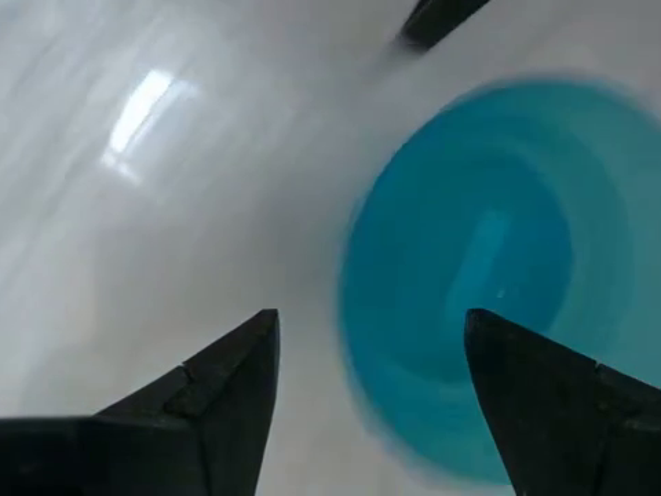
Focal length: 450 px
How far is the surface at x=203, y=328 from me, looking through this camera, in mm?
It's 165 millimeters away.
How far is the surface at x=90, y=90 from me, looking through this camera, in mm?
It's 144 millimeters away.
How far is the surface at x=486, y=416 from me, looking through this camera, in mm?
It's 94 millimeters away.
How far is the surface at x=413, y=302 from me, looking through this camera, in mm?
It's 179 millimeters away.
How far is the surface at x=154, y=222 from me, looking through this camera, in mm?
It's 154 millimeters away.
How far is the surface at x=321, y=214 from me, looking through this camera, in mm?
It's 168 millimeters away.
